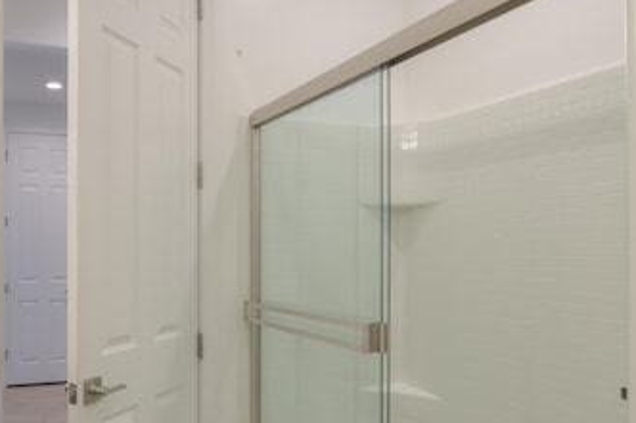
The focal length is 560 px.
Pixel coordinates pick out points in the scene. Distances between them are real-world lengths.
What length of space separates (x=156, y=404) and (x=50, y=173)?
13.0ft

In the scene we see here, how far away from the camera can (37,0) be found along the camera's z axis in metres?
3.39

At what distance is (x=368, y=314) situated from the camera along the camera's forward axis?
168 centimetres

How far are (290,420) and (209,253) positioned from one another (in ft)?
2.21

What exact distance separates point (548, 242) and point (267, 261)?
3.08 ft

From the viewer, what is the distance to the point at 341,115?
1817 millimetres

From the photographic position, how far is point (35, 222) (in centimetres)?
493

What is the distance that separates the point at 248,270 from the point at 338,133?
2.23ft

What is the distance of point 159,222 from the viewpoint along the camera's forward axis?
1828 millimetres

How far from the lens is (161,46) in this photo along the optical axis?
6.15 feet

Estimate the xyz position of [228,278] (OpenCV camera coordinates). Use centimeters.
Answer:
(-35, 26, 216)

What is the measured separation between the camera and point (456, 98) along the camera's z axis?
234 centimetres

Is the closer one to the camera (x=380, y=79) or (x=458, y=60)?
(x=380, y=79)

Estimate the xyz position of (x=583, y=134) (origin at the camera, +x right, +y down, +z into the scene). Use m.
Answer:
(0.77, -0.22, 1.88)

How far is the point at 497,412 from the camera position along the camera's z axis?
80.1 inches

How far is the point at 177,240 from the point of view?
6.35ft

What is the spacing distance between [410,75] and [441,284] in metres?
0.89

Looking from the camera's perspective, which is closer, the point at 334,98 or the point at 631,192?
the point at 631,192

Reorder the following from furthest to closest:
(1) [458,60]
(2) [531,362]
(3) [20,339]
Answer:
(3) [20,339] > (1) [458,60] > (2) [531,362]

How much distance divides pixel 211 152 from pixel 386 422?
1.14 metres

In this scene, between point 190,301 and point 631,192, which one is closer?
point 631,192

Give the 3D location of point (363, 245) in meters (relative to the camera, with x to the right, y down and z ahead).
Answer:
(0.12, 0.11, 1.73)

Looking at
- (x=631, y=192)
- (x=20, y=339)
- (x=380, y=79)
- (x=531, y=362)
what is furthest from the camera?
(x=20, y=339)
